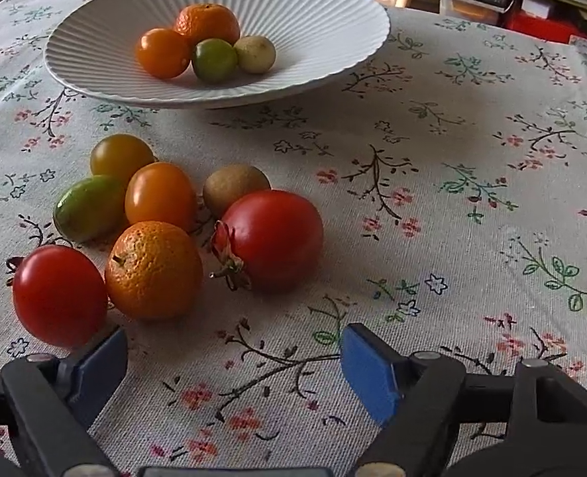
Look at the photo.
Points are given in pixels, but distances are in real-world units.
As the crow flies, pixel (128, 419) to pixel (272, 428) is 4.8 centimeters.
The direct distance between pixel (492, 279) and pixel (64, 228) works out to 17.9 centimeters.
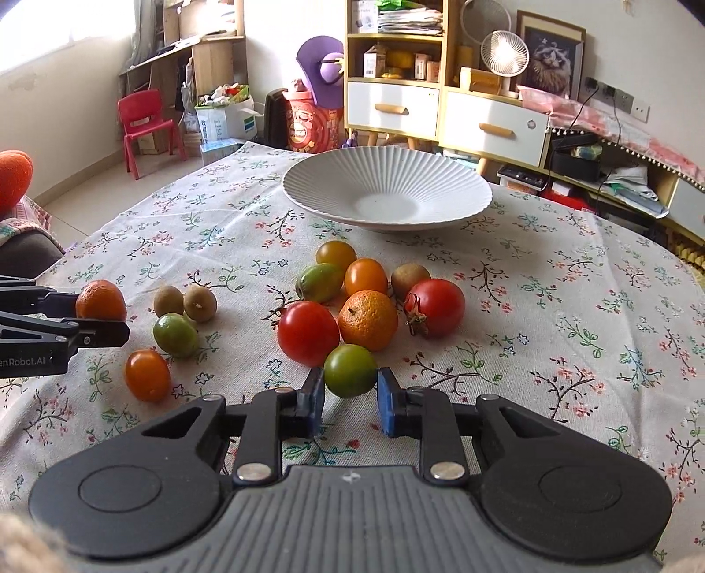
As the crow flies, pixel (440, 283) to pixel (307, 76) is 129.3 centimeters.
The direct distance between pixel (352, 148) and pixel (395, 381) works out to 34.2 centimeters.
